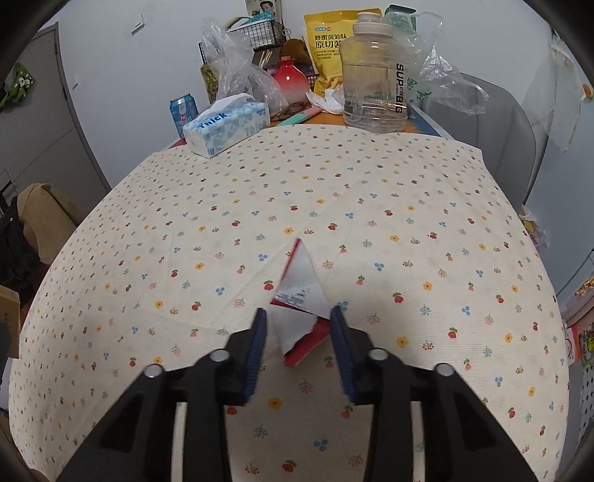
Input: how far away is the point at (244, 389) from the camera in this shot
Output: Looks like 6.5 centimetres.
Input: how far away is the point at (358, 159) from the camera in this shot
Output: Looks like 26.9 centimetres.
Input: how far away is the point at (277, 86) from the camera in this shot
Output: Looks like 42.0 centimetres.
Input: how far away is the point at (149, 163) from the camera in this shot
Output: Looks like 40.5 centimetres.
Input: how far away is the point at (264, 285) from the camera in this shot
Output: Looks like 16.1 centimetres.
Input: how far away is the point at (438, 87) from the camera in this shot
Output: Looks like 28.0 centimetres.
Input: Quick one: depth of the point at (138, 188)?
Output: Roughly 32.4 centimetres from the viewpoint.
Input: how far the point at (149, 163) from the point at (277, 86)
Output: That's roughly 34.0 centimetres.
